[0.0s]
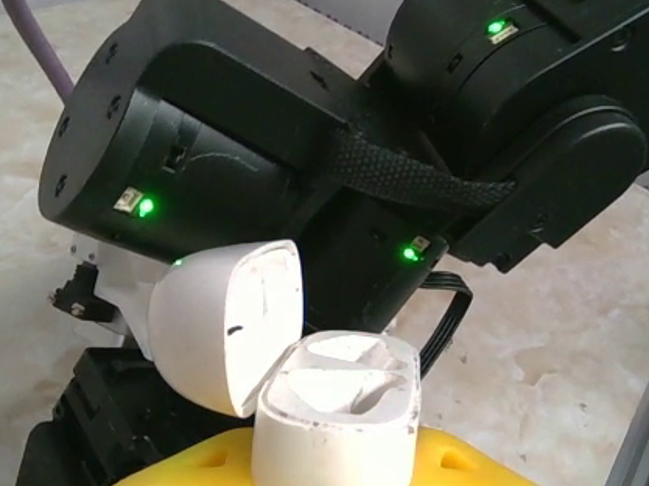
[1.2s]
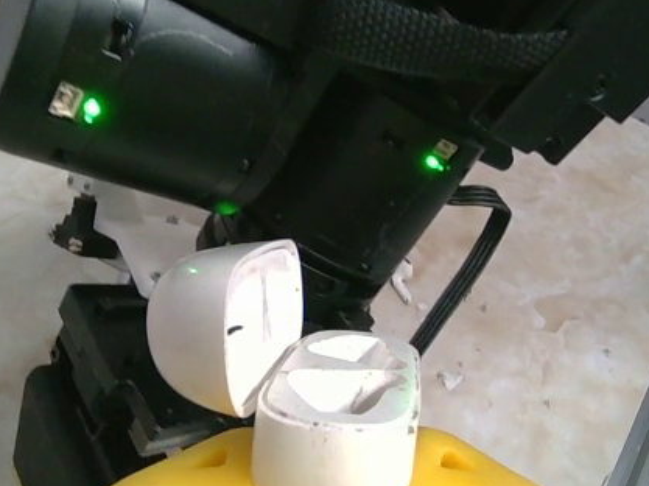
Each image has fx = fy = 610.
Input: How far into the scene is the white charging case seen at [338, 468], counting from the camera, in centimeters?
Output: Around 6.8 cm.
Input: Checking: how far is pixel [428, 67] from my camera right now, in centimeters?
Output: About 12.3 cm from the camera.
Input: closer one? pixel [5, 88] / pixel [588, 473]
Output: The nearer one is pixel [5, 88].
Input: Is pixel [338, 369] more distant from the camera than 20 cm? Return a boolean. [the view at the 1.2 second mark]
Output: False
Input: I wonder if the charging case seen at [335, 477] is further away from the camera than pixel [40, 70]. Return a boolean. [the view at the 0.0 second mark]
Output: False
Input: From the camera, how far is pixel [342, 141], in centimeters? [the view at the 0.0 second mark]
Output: Somewhere near 15.9 cm.
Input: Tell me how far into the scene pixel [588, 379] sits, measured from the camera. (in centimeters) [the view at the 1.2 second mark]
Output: Roughly 39.1 cm.
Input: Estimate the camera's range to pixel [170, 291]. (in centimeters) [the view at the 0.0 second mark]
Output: Around 8.4 cm.
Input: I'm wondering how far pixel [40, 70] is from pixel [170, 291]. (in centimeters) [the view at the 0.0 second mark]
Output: It's about 58.4 cm.
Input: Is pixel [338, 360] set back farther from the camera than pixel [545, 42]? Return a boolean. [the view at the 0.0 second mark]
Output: False
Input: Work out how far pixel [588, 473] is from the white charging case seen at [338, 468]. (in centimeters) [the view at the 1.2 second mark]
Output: That's roughly 32.7 cm.
